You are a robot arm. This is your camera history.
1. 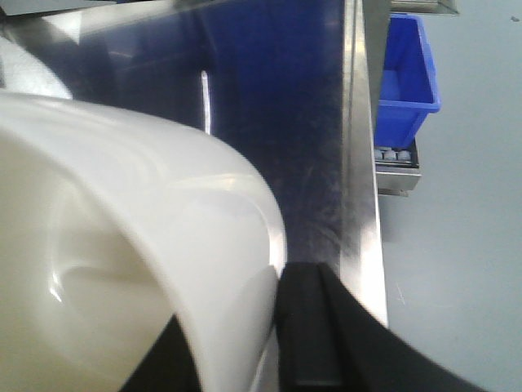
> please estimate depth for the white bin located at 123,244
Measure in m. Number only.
0.163
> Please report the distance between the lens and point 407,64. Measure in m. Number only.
1.226
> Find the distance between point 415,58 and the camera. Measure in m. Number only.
1.185
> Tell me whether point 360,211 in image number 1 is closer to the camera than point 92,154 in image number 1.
nope
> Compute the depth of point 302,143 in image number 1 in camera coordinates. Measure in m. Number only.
0.394
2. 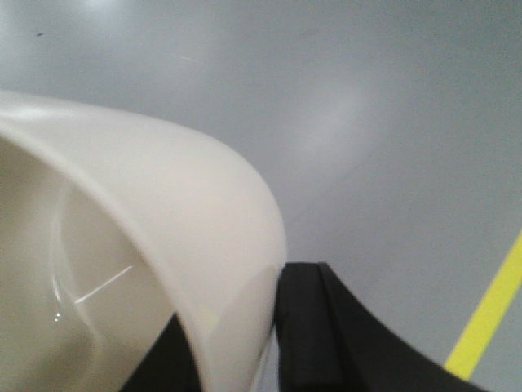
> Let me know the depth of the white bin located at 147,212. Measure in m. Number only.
0.105
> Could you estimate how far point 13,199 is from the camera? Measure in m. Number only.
0.144
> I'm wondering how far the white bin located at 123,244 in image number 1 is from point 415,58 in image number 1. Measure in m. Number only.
1.199
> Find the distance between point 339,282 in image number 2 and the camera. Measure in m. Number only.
0.106
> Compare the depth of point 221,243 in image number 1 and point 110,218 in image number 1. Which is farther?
point 110,218 in image number 1
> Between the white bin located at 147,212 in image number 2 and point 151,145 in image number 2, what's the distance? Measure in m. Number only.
0.023
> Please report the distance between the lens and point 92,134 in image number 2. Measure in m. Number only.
0.113
